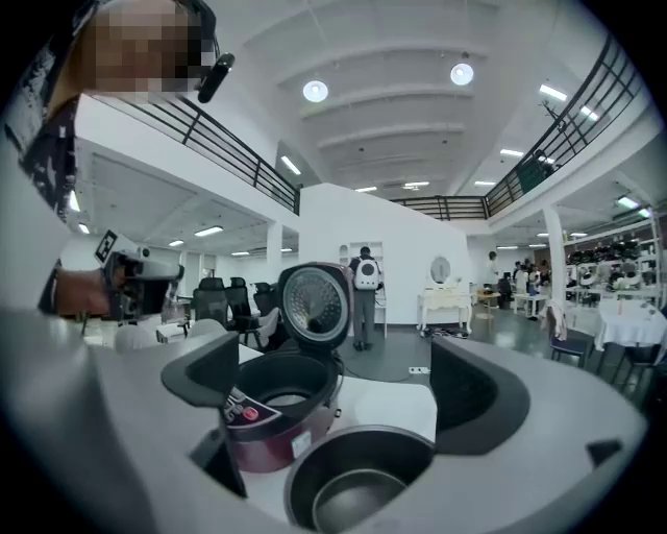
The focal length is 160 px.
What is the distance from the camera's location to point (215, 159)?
6.873 feet

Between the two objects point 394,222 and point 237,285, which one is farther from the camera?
point 394,222

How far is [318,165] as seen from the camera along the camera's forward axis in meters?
5.621

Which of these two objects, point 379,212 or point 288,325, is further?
point 379,212

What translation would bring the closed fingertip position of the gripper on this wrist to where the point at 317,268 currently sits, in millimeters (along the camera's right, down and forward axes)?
(-35, -36, 351)

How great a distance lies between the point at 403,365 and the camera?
1.695 m

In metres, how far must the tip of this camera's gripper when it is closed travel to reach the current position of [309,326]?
0.415

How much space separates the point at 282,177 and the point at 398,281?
382.6cm

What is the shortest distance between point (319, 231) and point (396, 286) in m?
2.228

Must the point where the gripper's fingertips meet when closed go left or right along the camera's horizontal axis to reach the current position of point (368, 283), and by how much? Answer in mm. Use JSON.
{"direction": "right", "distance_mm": 539}

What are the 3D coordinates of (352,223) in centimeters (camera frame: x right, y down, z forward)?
(49.2, -90.9, 357.9)

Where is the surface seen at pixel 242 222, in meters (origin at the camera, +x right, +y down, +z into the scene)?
(-2.293, -1.030, 3.665)

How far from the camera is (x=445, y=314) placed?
2.829 m

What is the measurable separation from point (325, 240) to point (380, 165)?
17.276 ft

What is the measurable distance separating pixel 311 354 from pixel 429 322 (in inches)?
134.74

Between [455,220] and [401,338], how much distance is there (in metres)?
4.187

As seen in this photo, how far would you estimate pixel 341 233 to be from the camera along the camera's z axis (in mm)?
3644

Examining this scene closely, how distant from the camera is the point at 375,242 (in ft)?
11.036

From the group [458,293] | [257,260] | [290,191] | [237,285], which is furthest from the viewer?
[257,260]

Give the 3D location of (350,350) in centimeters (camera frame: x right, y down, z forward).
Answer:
(29.6, 136.7, 224.0)

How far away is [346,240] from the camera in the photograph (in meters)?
3.580

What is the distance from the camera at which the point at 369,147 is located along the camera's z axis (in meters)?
5.372

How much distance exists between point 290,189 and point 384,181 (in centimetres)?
532.4

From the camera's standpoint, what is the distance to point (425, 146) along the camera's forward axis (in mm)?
4910

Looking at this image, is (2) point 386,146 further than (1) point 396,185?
No

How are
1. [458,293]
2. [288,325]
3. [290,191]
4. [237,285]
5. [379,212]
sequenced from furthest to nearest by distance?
[290,191] → [379,212] → [458,293] → [237,285] → [288,325]

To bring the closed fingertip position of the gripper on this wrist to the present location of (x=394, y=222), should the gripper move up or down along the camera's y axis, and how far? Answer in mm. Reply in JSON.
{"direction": "up", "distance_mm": 951}
